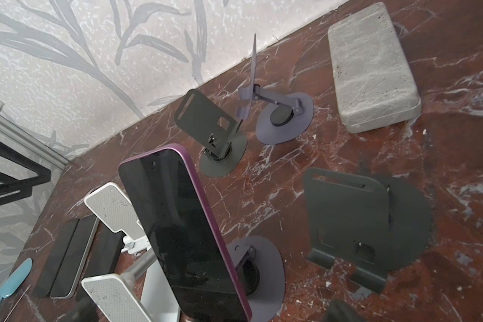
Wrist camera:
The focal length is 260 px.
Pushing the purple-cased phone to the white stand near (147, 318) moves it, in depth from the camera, farther
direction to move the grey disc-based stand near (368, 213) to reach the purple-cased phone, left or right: left
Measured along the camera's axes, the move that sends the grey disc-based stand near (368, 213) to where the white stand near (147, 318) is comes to 170 mm left, 110 mm down and 77 mm forward.
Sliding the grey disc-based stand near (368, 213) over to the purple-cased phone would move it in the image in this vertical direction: up.
